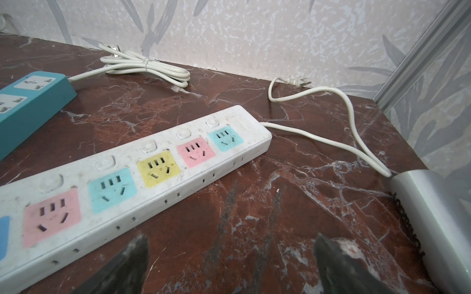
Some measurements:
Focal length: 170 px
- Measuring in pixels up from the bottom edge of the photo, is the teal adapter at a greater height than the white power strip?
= yes
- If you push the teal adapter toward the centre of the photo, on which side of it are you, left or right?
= left
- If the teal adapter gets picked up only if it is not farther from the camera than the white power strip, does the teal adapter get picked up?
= no
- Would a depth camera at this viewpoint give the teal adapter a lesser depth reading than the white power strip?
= no
